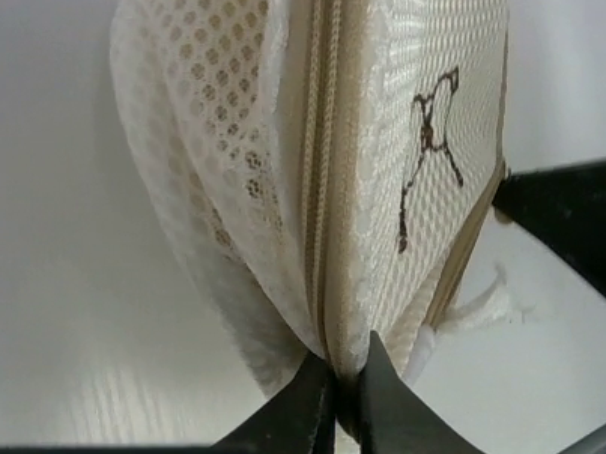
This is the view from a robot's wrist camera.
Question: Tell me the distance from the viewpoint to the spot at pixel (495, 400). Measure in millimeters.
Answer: 320 millimeters

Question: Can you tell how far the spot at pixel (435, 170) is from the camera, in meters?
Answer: 0.164 meters

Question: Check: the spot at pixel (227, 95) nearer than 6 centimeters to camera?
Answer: Nope

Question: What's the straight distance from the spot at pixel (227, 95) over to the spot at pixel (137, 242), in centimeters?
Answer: 10.2 centimeters

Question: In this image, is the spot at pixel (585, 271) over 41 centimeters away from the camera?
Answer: Nope

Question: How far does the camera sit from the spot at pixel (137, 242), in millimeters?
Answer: 217 millimeters

